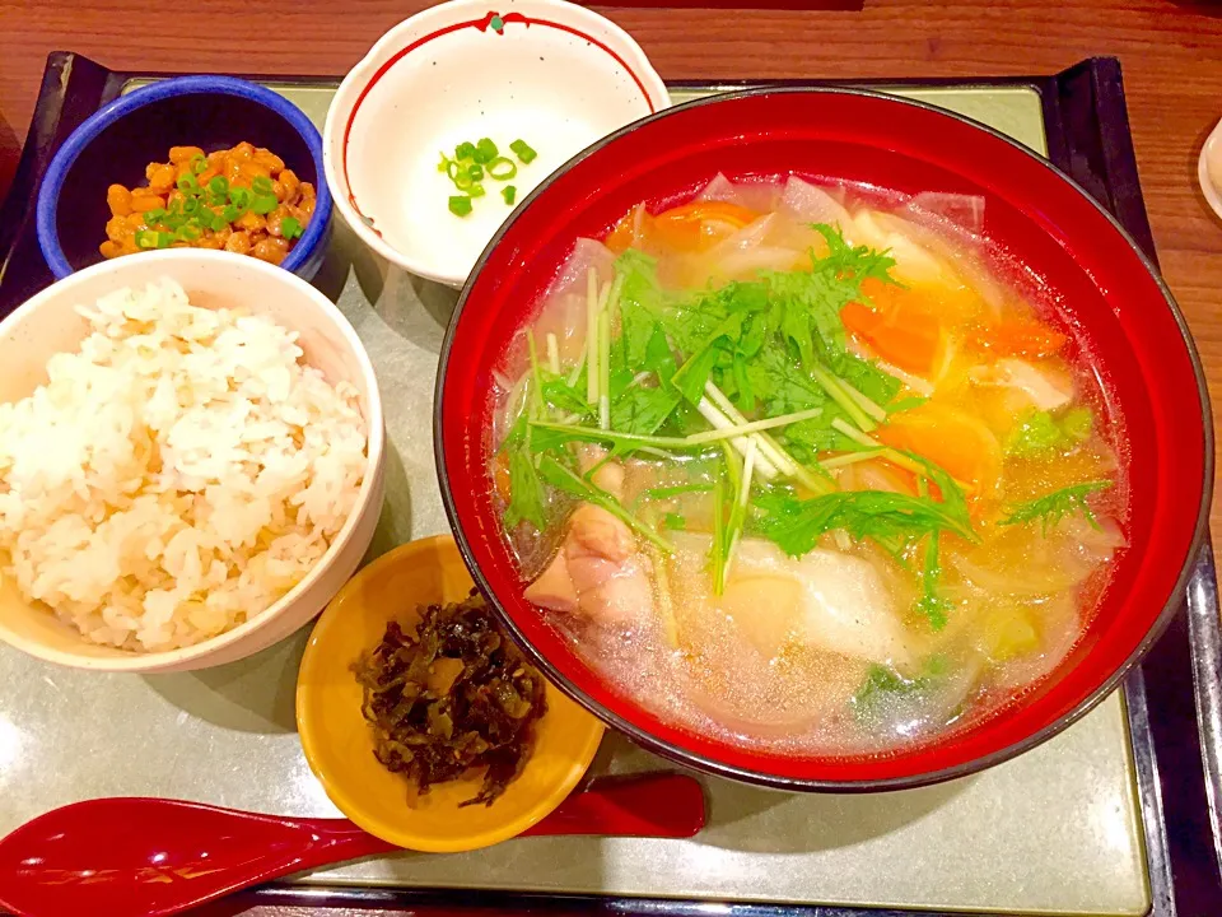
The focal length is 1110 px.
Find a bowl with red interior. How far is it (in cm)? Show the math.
Location: (824, 440)
Edge pixels: (448, 350), (1199, 529)
Span in pixels = sqrt((1199 - 448)^2 + (529 - 350)^2) = 772 px
True span: about 20.0 cm
Distance from the camera = focal length * true span / span in pixels = 1110 * 20.0 / 772 = 28.8 cm
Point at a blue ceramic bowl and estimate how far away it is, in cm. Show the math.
Location: (152, 140)
Edge pixels: (40, 189), (317, 130)
Span in pixels = sqrt((317 - 40)^2 + (189 - 130)^2) = 283 px
True span: about 9.8 cm
Distance from the camera = focal length * true span / span in pixels = 1110 * 9.8 / 283 = 38.4 cm
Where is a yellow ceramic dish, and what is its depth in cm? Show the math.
Location: (355, 740)
Edge pixels: (332, 600), (508, 837)
Span in pixels = sqrt((508 - 332)^2 + (837 - 600)^2) = 295 px
True span: about 8.2 cm
Distance from the camera = focal length * true span / span in pixels = 1110 * 8.2 / 295 = 30.9 cm
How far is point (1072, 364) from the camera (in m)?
0.30
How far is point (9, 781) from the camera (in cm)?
33.1
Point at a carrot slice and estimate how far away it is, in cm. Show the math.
Location: (947, 442)
Edge pixels: (891, 418), (1001, 466)
Span in pixels = sqrt((1001 - 891)^2 + (466 - 418)^2) = 120 px
True span: about 3.1 cm
Distance from the camera = focal length * true span / span in pixels = 1110 * 3.1 / 120 = 28.7 cm
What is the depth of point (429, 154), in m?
0.41
